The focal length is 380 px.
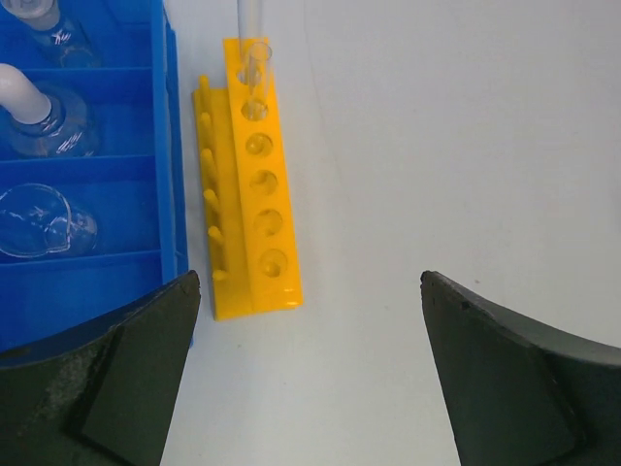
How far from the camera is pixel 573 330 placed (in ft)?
1.354

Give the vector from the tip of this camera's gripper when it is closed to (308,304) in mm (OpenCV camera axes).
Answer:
(-4, 50, 226)

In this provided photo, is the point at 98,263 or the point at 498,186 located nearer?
the point at 98,263

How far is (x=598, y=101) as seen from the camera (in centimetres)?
47.3

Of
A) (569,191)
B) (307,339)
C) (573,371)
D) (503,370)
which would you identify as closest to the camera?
(573,371)

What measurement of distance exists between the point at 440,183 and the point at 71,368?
1.325ft

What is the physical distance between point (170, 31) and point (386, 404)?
0.430 meters

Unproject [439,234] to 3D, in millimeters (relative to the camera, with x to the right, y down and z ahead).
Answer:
(135, -2, 409)

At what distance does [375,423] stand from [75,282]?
31.2cm

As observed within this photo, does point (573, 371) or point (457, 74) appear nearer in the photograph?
point (573, 371)

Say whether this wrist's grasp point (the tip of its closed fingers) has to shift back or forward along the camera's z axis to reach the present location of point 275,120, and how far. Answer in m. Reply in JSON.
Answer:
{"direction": "forward", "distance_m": 0.161}

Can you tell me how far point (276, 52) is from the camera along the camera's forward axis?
420mm

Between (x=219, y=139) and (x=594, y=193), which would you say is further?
(x=594, y=193)

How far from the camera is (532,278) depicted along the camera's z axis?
0.416 meters

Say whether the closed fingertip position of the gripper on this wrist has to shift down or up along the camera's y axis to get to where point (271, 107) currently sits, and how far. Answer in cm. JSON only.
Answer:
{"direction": "up", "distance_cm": 12.4}

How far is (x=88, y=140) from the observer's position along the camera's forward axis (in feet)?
1.125

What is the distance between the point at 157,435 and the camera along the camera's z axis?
110 mm

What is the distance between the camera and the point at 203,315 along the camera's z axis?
35.9cm

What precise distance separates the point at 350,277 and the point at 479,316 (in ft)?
0.953

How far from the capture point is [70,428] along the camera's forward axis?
7.1 cm

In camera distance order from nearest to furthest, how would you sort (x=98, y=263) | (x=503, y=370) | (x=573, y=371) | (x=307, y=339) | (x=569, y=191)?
(x=573, y=371), (x=503, y=370), (x=98, y=263), (x=307, y=339), (x=569, y=191)

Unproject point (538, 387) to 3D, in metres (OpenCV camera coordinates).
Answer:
(0.043, 0.029, 0.072)

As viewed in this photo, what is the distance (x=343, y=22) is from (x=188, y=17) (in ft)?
0.570

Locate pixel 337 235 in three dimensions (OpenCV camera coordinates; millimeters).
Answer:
(24, -1, 392)

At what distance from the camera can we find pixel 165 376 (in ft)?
0.377

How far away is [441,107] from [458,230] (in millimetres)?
146

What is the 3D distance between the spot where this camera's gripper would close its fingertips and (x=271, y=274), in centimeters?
14.4
